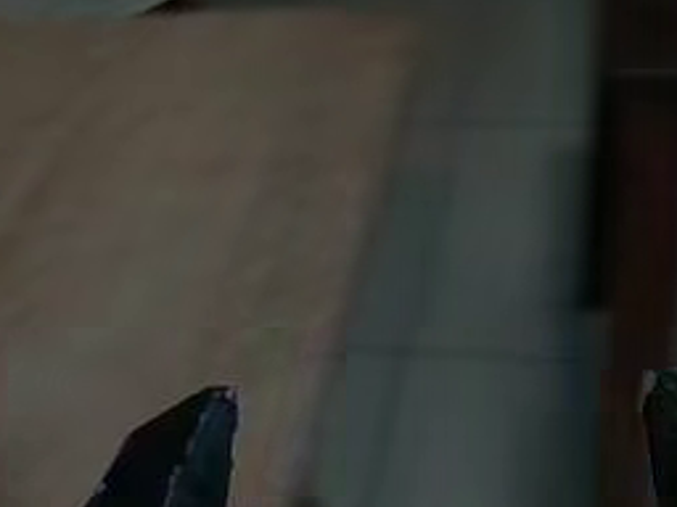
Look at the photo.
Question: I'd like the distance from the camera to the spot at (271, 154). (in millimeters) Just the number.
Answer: 447

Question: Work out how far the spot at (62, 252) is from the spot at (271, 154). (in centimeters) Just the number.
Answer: 9.4

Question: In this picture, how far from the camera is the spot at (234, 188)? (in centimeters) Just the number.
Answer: 43.1

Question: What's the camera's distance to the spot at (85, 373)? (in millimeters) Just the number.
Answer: 356

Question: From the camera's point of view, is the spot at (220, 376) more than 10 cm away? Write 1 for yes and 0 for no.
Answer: 1

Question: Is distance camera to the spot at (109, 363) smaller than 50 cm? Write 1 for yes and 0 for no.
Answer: 1

